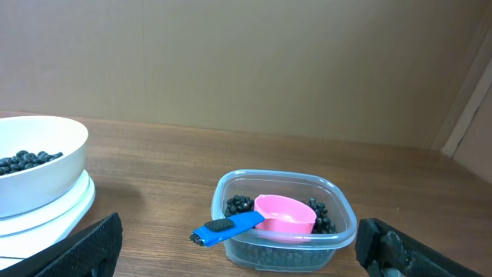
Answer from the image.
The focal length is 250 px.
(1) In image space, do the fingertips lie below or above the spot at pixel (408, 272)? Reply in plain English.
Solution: The fingertips appear above the spot at pixel (408, 272) in the frame.
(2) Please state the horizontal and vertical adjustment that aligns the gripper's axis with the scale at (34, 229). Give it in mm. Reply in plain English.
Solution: To center the scale at (34, 229) on the tool axis, the gripper moves 235 millimeters left and 137 millimeters down.
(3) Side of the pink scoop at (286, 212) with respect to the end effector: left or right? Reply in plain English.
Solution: Measured against the claw, the pink scoop at (286, 212) lies right.
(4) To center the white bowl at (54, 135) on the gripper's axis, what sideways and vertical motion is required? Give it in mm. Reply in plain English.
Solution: Aligning the claw with the white bowl at (54, 135) in the gripper's own frame takes 283 millimeters left and 77 millimeters down.
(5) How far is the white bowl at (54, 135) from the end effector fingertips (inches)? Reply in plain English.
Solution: Straight-line range from the fingertips to the white bowl at (54, 135): 15.5 inches.
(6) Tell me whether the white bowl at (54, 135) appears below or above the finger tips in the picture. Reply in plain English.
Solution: The white bowl at (54, 135) appears above the finger tips in the picture.
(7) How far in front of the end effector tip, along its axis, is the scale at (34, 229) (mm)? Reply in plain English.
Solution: The along-axis distance from the fingertips to the scale at (34, 229) works out to 136 millimeters.
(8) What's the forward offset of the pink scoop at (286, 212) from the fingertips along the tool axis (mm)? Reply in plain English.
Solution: In the pointing direction, the distance still to close between the jaws and the pink scoop at (286, 212) is 182 millimeters.
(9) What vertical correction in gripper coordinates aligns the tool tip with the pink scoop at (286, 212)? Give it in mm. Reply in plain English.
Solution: The TCP, moving up or down in the tool frame to center on the pink scoop at (286, 212), needs to go 151 millimeters down.
